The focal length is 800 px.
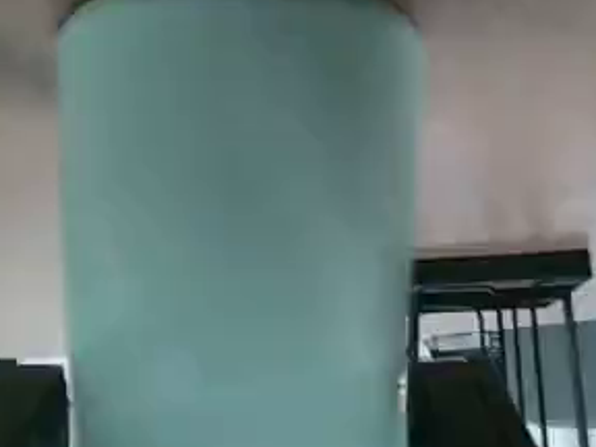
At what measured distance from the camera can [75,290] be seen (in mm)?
134

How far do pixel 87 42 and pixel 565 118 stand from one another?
0.437 feet

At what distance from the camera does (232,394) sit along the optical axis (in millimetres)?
120

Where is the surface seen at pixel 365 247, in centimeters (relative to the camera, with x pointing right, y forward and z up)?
(1.1, 12.8, -0.3)

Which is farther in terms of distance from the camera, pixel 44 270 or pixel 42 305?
pixel 42 305

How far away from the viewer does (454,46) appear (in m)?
0.164

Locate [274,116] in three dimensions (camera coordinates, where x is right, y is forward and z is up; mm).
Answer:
(-4, 122, 16)

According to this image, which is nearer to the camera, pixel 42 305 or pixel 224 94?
pixel 224 94

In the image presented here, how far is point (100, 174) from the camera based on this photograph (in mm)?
128

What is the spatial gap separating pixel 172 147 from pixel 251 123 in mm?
13

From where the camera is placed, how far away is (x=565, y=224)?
1.119ft

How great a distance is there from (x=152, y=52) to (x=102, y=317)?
0.042 metres

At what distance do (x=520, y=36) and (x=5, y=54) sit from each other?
0.346 ft

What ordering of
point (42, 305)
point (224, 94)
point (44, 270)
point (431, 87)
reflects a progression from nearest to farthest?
point (224, 94) < point (431, 87) < point (44, 270) < point (42, 305)

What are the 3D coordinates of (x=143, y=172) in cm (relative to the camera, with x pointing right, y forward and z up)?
(-2.4, 12.3, 0.8)

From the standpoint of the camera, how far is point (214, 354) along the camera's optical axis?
0.120m

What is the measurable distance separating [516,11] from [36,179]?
159mm

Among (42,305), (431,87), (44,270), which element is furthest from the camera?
(42,305)

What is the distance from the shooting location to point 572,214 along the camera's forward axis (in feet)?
1.061

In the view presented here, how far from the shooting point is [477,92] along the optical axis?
0.190 m

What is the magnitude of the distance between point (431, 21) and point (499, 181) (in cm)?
12.7

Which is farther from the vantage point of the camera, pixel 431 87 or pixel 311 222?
pixel 431 87

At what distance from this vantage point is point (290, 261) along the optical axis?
0.122 metres
